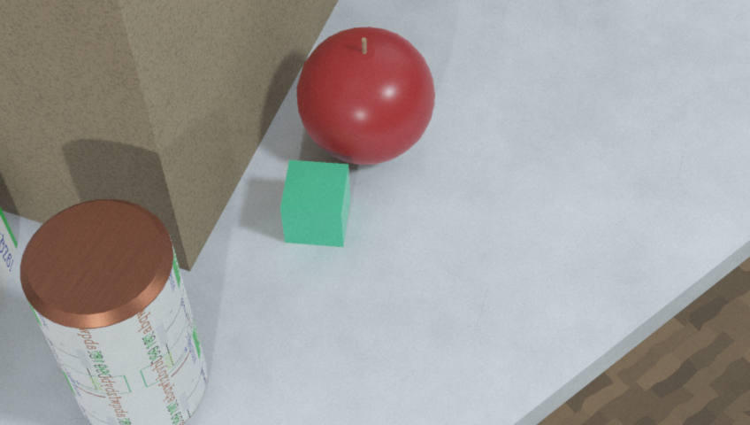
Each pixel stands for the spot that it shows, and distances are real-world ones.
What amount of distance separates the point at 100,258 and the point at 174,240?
0.388ft

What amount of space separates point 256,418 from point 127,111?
16.8cm

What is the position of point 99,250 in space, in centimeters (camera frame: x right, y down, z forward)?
(-11.9, 1.6, 51.4)

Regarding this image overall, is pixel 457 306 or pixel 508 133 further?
pixel 508 133

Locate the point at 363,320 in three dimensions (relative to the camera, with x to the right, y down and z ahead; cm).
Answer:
(-0.6, 5.7, 63.2)

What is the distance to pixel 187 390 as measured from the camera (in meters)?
0.578

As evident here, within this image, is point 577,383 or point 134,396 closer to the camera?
point 134,396

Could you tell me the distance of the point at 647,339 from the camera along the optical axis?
144.6cm

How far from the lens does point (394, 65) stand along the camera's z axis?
643mm

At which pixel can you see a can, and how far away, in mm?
(116, 313), 497 mm

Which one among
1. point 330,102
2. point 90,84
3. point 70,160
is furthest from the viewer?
point 330,102

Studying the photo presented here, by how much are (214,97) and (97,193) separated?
0.258 feet

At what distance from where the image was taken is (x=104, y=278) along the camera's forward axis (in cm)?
50.5

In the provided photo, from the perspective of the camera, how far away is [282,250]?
0.658 meters

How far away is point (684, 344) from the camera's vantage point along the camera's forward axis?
1441mm

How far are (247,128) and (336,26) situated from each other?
4.65 inches

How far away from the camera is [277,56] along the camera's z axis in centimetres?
68.6

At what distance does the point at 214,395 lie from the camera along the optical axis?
608 millimetres
